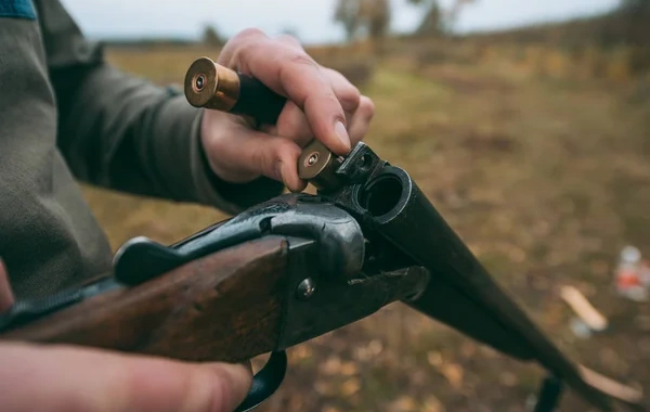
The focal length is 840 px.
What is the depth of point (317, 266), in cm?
86.6
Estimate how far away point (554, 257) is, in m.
2.74
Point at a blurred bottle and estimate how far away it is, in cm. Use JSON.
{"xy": [631, 274], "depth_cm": 245.9}
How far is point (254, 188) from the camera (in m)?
1.21
